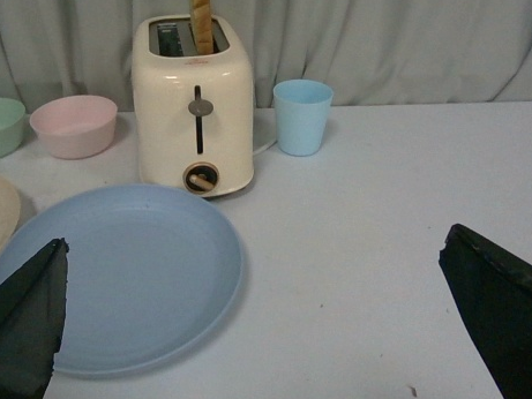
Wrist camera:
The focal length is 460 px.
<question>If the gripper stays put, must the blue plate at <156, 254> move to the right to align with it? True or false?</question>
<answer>true</answer>
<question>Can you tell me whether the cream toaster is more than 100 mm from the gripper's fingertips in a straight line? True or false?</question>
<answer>true</answer>
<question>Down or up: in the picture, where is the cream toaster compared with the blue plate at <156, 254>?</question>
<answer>up</answer>
